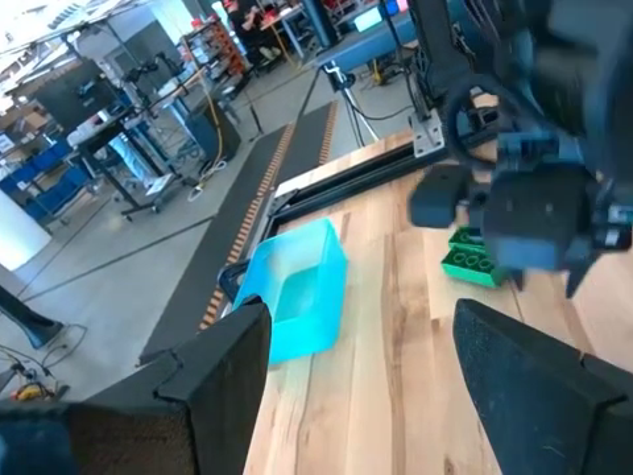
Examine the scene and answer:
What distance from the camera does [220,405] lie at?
0.232ft

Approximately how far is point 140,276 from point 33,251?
2.448 meters

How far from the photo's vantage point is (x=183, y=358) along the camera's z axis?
0.072 metres

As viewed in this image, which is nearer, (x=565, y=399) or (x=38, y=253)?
(x=565, y=399)

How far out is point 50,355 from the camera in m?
2.909

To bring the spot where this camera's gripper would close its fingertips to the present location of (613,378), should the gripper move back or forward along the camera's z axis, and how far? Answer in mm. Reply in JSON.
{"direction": "back", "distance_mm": 45}

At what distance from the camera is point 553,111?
0.647 ft

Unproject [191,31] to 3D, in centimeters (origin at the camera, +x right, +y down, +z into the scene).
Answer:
(-141.7, -235.2, 489.1)

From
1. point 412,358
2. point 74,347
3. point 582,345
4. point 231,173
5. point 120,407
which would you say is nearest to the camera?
point 120,407

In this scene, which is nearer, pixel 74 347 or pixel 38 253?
pixel 74 347

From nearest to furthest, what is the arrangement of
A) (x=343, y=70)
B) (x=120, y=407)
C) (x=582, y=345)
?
(x=120, y=407) < (x=582, y=345) < (x=343, y=70)

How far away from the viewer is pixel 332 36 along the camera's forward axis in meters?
1.066

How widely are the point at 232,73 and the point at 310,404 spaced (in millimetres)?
5289

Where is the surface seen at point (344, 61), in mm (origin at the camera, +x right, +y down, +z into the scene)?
(69, -427, 1036)

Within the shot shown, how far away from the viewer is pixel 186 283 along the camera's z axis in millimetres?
2677

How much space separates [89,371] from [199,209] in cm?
155.4

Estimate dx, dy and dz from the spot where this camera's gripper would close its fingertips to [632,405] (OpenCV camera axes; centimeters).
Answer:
(3.0, 0.2, -5.4)

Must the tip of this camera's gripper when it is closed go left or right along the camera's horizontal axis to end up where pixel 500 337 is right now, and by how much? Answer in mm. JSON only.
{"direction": "right", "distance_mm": 23}

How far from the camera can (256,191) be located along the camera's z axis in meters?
3.230

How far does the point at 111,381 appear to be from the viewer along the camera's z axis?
228.4cm

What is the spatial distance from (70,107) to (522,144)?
13.726 feet

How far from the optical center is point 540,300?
395 millimetres

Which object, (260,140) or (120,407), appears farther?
(260,140)

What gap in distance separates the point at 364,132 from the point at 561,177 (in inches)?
45.30

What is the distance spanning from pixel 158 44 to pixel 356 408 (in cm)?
503.8

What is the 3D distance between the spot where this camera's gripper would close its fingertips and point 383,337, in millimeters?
368

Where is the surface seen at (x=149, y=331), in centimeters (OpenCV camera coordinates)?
(-95.8, 54.3, 246.6)
